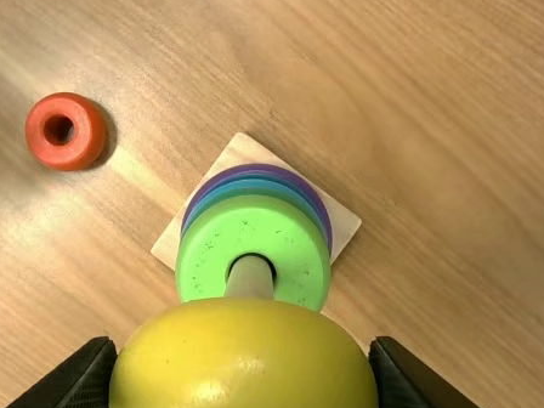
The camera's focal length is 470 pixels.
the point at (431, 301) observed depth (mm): 284
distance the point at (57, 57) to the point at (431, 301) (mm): 261
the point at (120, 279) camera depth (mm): 277
